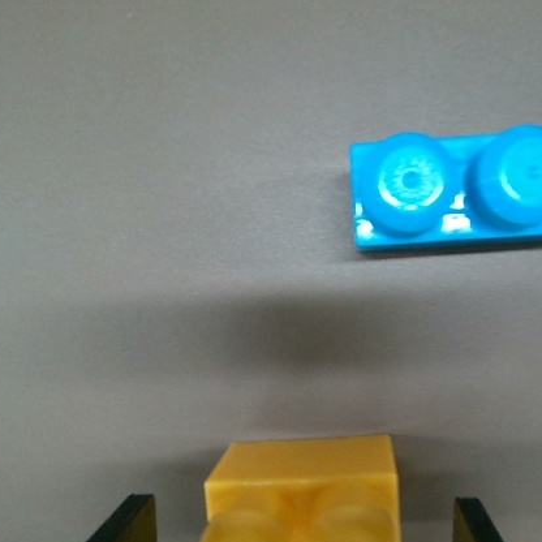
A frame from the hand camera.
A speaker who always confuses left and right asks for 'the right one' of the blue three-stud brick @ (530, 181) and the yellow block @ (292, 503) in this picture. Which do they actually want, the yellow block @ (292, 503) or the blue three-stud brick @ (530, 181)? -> The yellow block
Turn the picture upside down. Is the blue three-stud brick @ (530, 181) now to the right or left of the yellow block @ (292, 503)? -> Left
